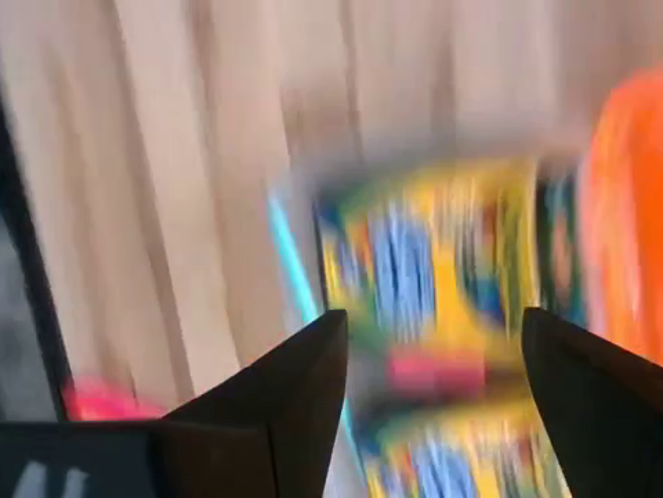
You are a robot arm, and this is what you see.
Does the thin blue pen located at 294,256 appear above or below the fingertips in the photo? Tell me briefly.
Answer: In the photo, the thin blue pen located at 294,256 is above the fingertips.
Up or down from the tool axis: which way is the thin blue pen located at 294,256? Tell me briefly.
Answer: Move down.
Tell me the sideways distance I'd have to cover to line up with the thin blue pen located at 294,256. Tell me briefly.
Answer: Roughly 0.065 metres to the left.
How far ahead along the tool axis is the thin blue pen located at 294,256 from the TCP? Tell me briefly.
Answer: 0.125 metres ahead.
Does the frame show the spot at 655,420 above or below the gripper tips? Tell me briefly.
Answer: The spot at 655,420 appears below the gripper tips in the frame.
